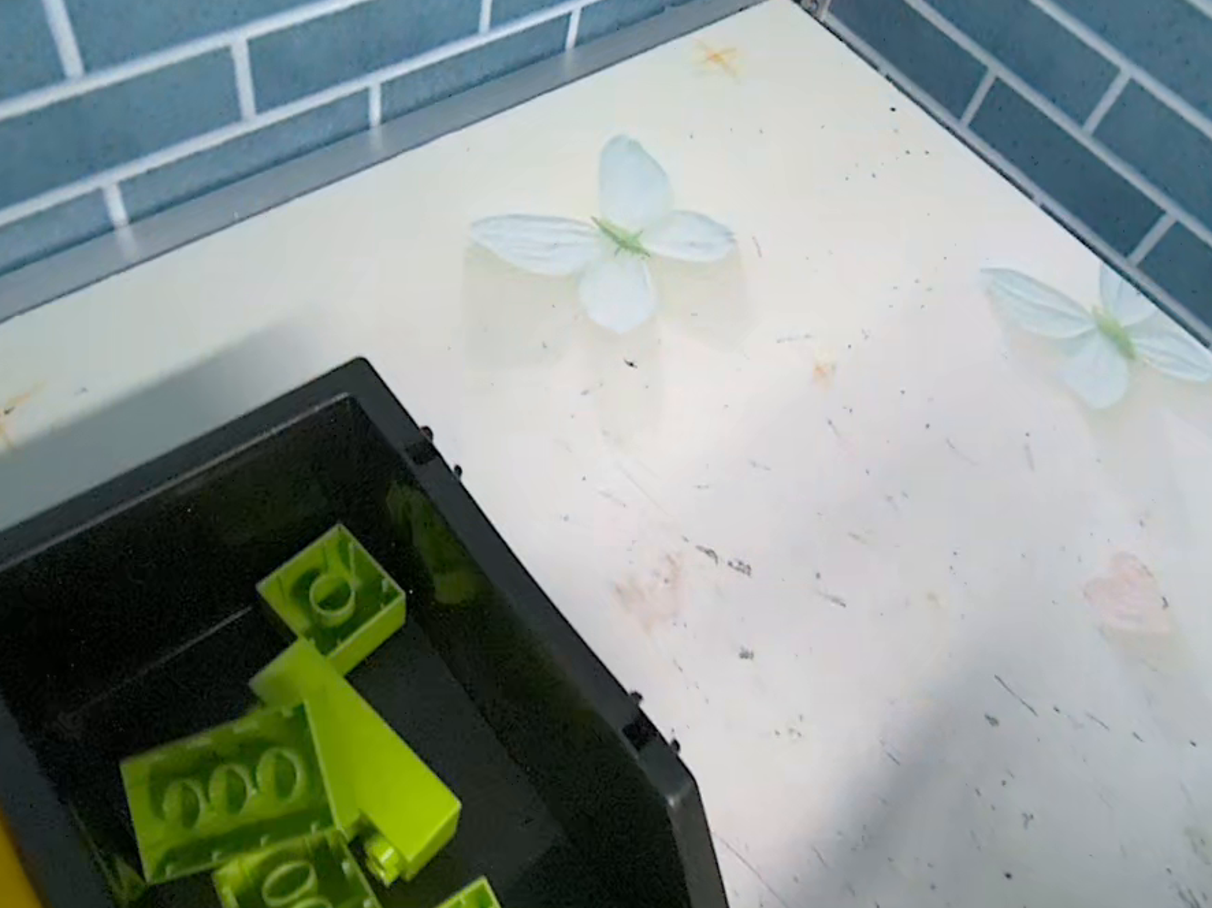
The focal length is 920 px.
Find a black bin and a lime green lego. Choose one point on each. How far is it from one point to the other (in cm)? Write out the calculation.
Black bin: pixel (95, 633), depth ~ 24.9 cm
Lime green lego: pixel (231, 788), depth ~ 24.2 cm
Difference in the image plane ~ 5.4 cm
Depth difference = 24.9 - 24.2 = 0.7 cm
Distance = sqrt(difference in the image plane**2 + depth difference**2) = sqrt(5.4**2 + 0.7**2) = 5.4 cm
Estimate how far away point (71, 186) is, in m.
0.360
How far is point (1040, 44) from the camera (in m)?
0.505
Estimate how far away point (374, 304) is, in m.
0.370
